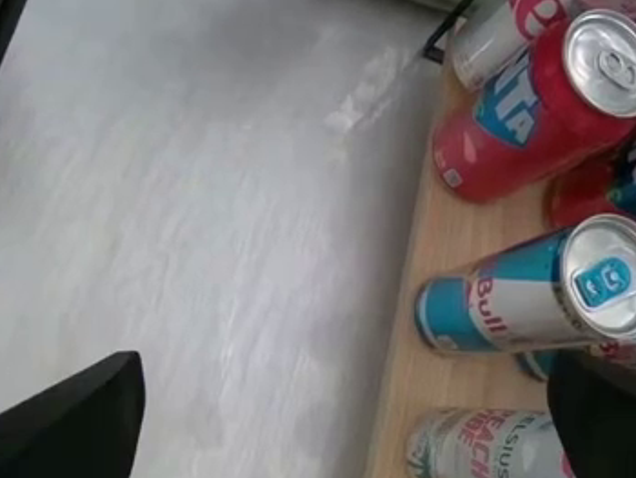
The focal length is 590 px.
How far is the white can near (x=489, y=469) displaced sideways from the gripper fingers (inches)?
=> 3.1 to the right
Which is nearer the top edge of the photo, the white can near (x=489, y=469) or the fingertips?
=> the fingertips
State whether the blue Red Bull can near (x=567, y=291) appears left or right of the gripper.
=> right
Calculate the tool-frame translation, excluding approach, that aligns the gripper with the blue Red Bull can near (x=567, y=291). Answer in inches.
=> 3.9 to the right / 1.0 down
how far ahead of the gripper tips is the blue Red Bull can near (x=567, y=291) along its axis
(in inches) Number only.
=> 4.7
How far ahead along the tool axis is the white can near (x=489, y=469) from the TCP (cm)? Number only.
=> 12.1
